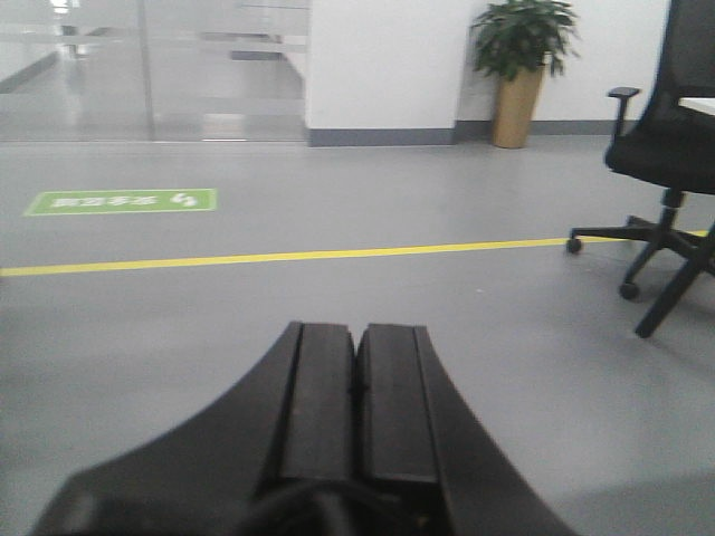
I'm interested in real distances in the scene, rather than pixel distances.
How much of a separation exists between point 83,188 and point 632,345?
2.317m

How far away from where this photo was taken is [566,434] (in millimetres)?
1324

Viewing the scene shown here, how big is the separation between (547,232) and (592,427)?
1206 millimetres

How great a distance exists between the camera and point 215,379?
1.429 m

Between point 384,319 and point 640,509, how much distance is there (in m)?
0.814

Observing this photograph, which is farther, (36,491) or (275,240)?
(275,240)

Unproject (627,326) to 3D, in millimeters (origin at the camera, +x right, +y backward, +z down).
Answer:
(899, -1771, 264)

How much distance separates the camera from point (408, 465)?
0.273 feet

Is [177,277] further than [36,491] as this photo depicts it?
Yes

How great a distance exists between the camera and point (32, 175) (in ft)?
8.797

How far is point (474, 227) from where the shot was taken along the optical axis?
7.949 feet

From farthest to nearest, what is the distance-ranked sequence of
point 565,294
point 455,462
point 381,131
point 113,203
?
point 381,131, point 113,203, point 565,294, point 455,462

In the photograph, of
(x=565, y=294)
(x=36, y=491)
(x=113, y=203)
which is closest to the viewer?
(x=36, y=491)

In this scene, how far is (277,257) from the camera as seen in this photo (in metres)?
2.059

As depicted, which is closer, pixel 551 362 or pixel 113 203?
pixel 551 362

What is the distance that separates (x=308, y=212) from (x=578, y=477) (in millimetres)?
1556

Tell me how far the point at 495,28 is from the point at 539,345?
2.322 m

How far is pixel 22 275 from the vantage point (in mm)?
1848

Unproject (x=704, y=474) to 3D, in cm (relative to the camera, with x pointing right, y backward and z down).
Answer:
(80.3, -123.7, 51.4)

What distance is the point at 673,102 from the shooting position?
2087mm

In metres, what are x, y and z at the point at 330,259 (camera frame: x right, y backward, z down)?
(-0.052, -2.062, 0.060)

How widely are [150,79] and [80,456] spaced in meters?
2.391

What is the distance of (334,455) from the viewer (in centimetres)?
8.7
